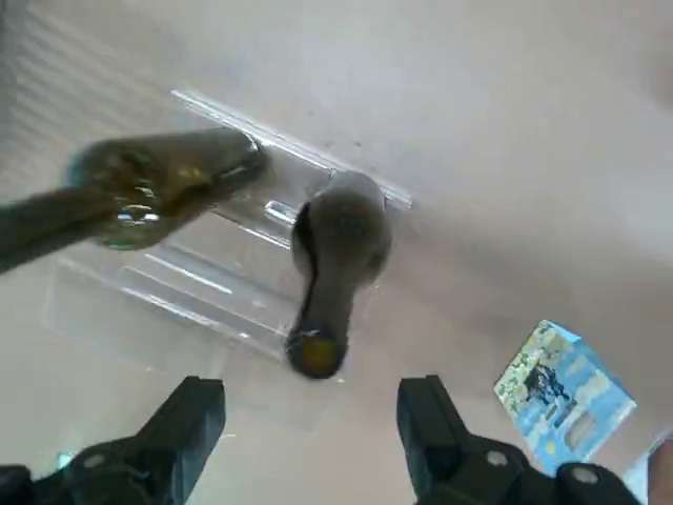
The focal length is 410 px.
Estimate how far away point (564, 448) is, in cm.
41.7
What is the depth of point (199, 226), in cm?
50.4
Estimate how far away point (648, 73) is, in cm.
42.7
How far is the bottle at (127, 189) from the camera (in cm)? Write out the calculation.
Actual span: about 6.5 cm
Endpoints: (119, 140), (138, 247)
Span in pixels = sqrt((138 - 119)^2 + (247 - 140)^2) = 109 px
Distance = focal length * actual span / span in pixels = 410 * 6.5 / 109 = 24.4 cm
